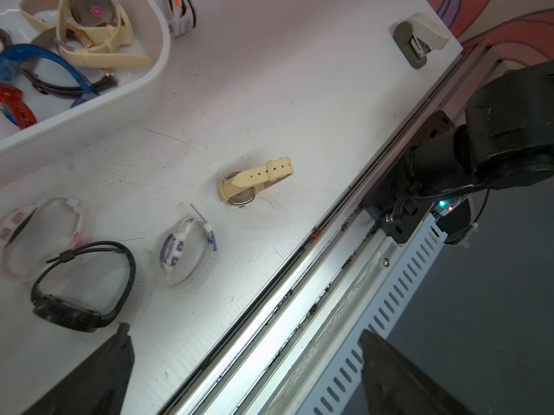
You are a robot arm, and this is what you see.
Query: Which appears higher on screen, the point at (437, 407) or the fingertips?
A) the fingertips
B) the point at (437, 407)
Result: A)
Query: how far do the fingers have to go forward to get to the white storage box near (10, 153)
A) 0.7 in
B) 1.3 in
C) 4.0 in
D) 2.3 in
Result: C)
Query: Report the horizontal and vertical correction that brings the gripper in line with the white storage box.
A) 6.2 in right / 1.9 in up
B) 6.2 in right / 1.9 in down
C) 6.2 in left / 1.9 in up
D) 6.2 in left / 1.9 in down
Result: C)
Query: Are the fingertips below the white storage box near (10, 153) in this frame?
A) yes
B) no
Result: A)
